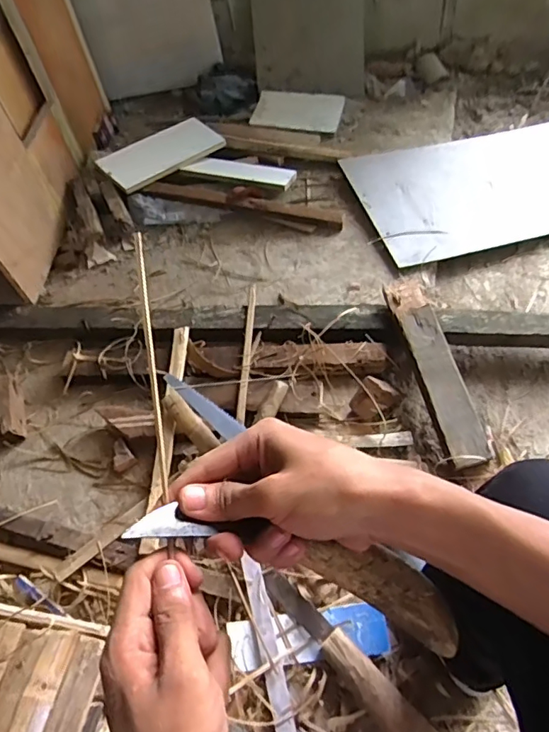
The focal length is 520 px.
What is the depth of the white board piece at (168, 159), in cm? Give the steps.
Edges: (110, 178), (214, 130)
Physical size ≈ 27.8 cm
Size in pixels = √((214 − 110)² + (178 − 130)²) = 115 px
Distance = focal length × physical size / size in pixels = 520 × 27.8 / 115 = 125.7 cm
